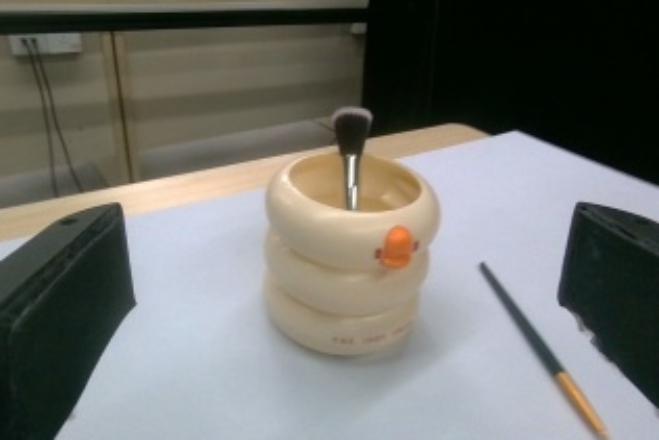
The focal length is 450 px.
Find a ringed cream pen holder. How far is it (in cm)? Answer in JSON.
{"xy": [345, 257], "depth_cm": 22.9}
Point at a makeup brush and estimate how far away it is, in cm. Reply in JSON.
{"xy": [351, 117], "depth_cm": 28.1}
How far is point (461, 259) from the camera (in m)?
0.363
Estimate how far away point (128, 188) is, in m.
0.475
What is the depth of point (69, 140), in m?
1.355
